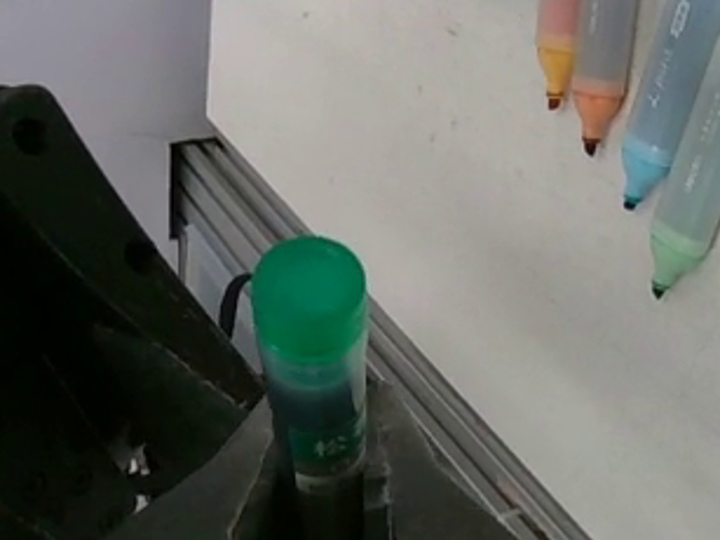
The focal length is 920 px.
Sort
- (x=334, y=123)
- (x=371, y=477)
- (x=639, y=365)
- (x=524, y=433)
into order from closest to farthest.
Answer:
(x=371, y=477) < (x=639, y=365) < (x=524, y=433) < (x=334, y=123)

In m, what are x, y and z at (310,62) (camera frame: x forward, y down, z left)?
(0.590, -0.132, 0.031)

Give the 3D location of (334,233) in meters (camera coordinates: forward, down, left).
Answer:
(0.596, -0.023, 0.016)

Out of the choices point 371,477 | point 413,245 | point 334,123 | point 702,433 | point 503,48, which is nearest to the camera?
point 371,477

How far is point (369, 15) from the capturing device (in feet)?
1.697

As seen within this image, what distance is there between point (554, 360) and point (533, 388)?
0.078ft

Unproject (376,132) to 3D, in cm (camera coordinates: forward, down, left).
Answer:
(52.9, -7.8, -1.0)

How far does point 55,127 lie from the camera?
188 mm

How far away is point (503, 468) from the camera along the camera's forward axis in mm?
473

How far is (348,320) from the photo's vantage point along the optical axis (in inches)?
3.42

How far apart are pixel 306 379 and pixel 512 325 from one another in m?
0.360

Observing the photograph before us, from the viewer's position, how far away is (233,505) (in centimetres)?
9.3

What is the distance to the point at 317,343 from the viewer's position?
0.290ft

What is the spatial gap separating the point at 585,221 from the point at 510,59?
0.084 metres

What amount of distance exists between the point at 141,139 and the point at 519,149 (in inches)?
18.41

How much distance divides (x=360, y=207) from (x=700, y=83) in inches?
10.79

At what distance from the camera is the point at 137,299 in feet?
0.601

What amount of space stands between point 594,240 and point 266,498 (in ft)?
1.019

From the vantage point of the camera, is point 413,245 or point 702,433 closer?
point 702,433

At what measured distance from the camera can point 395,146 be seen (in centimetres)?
51.3

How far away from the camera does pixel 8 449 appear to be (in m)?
0.184

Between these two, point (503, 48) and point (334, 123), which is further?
point (334, 123)

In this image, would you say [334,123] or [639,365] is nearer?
[639,365]
